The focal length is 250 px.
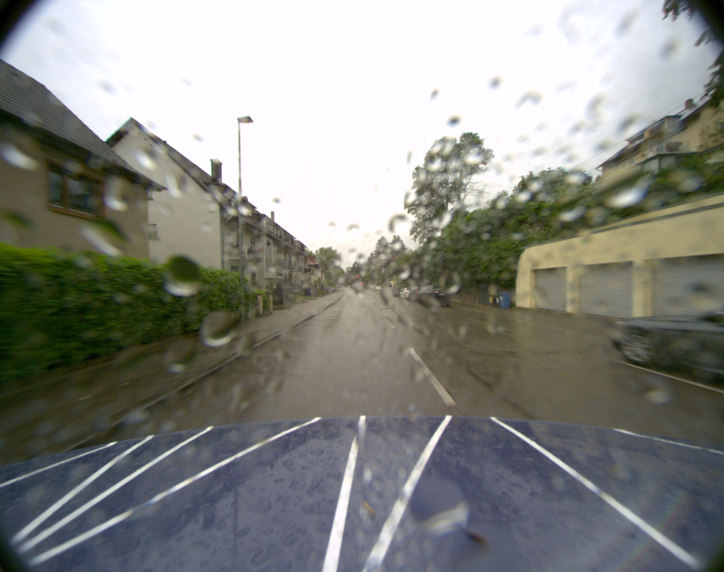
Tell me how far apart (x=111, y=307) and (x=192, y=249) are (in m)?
14.6

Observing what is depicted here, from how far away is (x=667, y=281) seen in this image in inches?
346

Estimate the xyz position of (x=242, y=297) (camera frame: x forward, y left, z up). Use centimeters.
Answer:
(1040, 494, -35)

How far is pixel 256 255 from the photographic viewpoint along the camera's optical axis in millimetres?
20734

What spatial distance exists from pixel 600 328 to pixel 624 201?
38.4ft

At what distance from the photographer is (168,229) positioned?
17612 millimetres

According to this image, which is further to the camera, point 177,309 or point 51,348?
point 177,309

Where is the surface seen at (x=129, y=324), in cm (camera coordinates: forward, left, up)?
(553, 509, -78)

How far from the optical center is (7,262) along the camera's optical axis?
3.81 meters

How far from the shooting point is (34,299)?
3.98 metres

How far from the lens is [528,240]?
51.8ft

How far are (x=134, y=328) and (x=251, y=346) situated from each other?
2596 mm

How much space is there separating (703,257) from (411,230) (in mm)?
31715

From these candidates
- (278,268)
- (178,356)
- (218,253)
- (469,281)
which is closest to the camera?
(178,356)

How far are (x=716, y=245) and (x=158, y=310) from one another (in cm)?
1550

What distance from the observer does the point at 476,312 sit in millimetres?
15559

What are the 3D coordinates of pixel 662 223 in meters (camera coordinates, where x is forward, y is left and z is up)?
(8.63, -10.16, 2.21)

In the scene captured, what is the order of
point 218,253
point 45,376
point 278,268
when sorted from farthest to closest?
point 278,268
point 218,253
point 45,376

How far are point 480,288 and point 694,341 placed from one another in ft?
60.7

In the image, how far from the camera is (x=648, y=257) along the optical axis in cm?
904

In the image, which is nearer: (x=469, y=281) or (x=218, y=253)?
(x=218, y=253)

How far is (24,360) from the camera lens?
393cm

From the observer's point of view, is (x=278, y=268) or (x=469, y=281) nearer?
(x=469, y=281)
